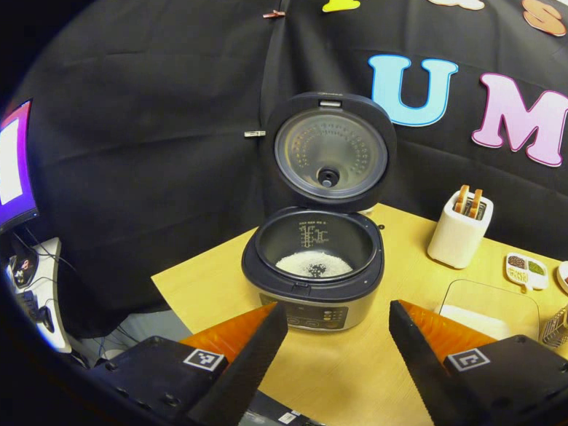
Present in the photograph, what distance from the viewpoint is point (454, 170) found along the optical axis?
23.36 inches

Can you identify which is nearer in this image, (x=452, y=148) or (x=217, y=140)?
(x=452, y=148)

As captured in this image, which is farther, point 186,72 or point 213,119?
point 213,119

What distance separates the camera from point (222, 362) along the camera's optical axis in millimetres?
76

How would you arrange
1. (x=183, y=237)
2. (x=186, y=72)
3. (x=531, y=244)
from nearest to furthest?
(x=531, y=244) < (x=186, y=72) < (x=183, y=237)

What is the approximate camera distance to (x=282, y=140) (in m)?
0.387

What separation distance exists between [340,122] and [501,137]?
59.3 centimetres

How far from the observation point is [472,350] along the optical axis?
0.177ft

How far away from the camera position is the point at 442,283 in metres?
0.423

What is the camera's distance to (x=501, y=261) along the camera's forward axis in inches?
17.03

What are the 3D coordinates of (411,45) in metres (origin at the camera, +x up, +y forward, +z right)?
(0.669, 0.514, 0.396)

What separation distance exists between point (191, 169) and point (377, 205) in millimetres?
740

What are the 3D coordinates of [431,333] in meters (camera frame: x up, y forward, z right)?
(-0.072, 0.085, 0.069)

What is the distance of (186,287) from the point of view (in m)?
0.470

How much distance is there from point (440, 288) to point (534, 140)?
2.005ft

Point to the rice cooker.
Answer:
(312, 274)

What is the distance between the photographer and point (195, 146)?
851 mm

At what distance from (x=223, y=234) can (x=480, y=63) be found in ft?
4.282
